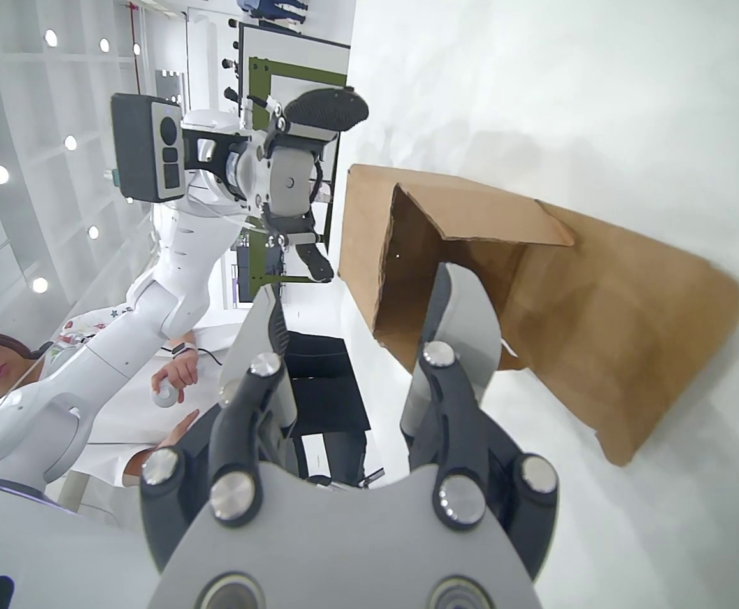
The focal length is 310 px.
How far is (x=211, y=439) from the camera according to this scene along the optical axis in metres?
0.069

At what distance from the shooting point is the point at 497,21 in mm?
160

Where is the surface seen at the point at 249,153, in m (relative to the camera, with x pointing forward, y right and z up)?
(0.238, -0.101, 0.126)

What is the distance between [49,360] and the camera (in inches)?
26.63

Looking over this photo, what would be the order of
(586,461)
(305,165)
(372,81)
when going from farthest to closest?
(372,81) > (305,165) > (586,461)

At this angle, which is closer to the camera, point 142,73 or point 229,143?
point 229,143

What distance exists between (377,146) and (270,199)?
179 mm

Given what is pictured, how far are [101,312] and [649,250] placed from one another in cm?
112.7

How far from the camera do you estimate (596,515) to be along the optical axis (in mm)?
128

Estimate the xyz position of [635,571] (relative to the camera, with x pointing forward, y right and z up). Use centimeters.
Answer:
(11.1, 10.5, -10.6)

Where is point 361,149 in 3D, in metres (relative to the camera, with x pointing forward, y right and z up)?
(0.405, -0.013, 0.217)

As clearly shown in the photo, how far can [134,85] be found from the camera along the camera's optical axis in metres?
5.310

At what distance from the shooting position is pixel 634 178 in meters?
0.105

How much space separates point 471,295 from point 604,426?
9.0 cm

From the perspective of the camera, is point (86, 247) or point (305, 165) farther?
point (86, 247)

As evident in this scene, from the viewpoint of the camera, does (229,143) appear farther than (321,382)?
No

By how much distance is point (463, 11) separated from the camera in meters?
0.186

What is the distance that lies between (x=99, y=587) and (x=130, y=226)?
7.578 meters

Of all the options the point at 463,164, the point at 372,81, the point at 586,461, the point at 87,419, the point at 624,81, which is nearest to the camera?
the point at 624,81

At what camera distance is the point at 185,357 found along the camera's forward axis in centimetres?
72.1

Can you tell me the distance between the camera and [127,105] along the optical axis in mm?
160

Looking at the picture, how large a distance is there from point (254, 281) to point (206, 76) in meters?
6.803

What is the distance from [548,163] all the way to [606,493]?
15.0cm
